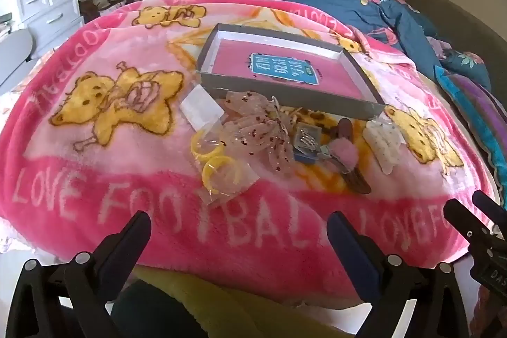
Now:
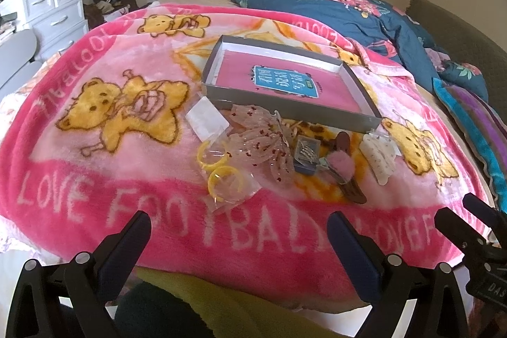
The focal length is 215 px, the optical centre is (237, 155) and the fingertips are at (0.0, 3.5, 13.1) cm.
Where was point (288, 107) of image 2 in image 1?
[287, 94]
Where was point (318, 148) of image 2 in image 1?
[319, 136]
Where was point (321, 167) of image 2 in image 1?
[323, 155]
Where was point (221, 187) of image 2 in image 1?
[216, 178]
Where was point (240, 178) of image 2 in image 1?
[236, 168]
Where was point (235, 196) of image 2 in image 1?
[231, 188]
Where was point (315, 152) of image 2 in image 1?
[316, 140]
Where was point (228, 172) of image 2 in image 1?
[223, 162]
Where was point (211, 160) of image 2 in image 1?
[206, 150]
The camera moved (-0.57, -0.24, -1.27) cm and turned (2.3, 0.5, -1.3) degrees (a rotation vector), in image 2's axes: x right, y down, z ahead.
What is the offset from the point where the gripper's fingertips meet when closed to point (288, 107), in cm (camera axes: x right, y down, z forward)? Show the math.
In image 1: (287, 94)
Lens distortion: small
With the camera's turn undone = (287, 94) rotated by (-2.3, -0.5, 1.3) degrees = (286, 104)
Shift in y = 104 − 107 = -3 px, too small to triangulate
Estimated depth ≈ 30.3 cm
Right of the camera ≈ 7.5 cm
Down from the camera ≈ -7.0 cm
From the fingertips = (right, down, depth) − fingertips = (7.5, -7.0, 30.3) − (0.0, 3.5, 13.1) = (7.5, -10.5, 17.2) cm
Is that point where the fingertips would close? no
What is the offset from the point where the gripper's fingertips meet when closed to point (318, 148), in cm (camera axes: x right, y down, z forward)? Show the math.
In image 1: (319, 136)
Lens distortion: small
With the camera's turn undone = (319, 136) rotated by (-2.3, -0.5, 1.3) degrees = (317, 147)
Shift in x = 317 − 318 = -1 px, too small to triangulate
Estimated depth ≈ 25.2 cm
Right of the camera ≈ 10.0 cm
Down from the camera ≈ -0.9 cm
From the fingertips = (right, down, depth) − fingertips = (10.0, -0.9, 25.2) − (0.0, 3.5, 13.1) = (10.0, -4.4, 12.1) cm
Is that point where the fingertips would close? no
